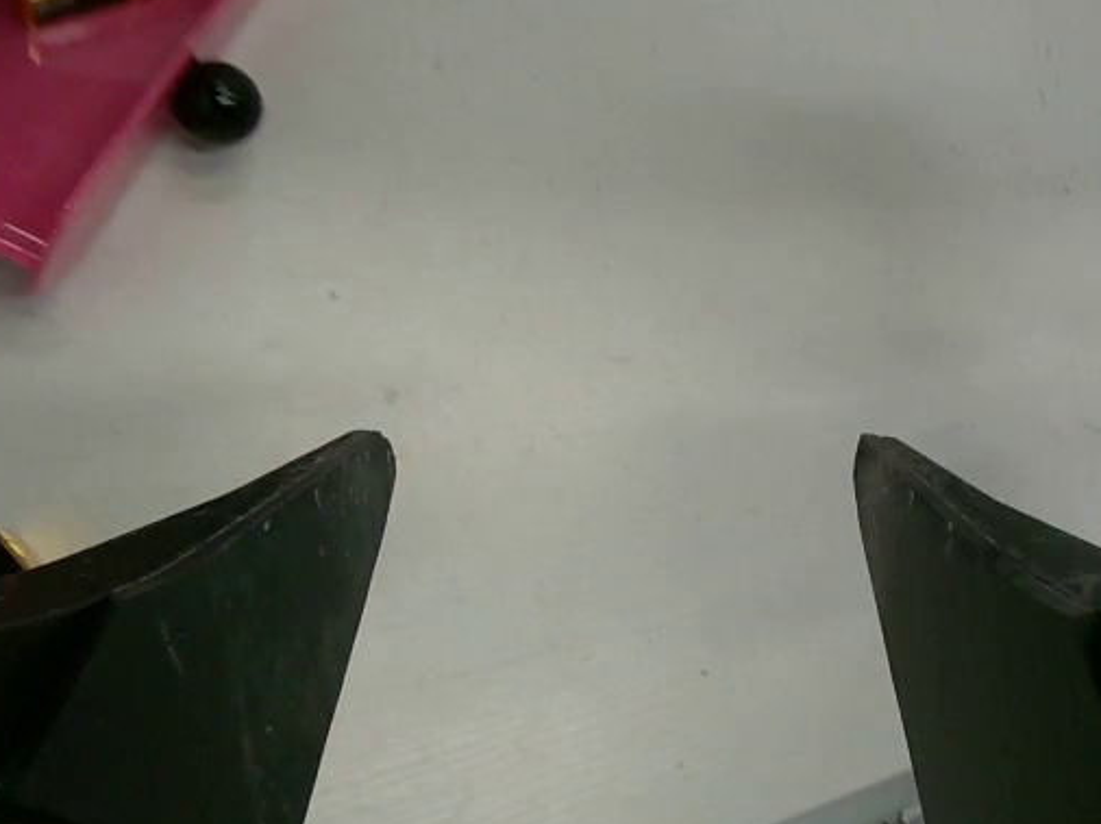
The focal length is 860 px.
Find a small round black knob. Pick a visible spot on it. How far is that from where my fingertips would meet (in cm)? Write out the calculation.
Where the fingertips would meet: at (618, 452), depth ≈ 14.9 cm
Small round black knob: at (218, 107), depth ≈ 29.7 cm
Forward = object depth - fingertip depth = 29.7 - 14.9 = 14.8 cm
Right of the fingertips ≈ -14.6 cm
Down from the fingertips ≈ -10.4 cm
Total distance = sqrt(forward^2 + right^2 + down^2) = sqrt(14.8^2 + (-14.6)^2 + (-10.4)^2) = 23.2 cm
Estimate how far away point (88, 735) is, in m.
0.073
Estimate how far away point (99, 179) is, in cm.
30.1
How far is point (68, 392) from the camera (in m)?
0.287
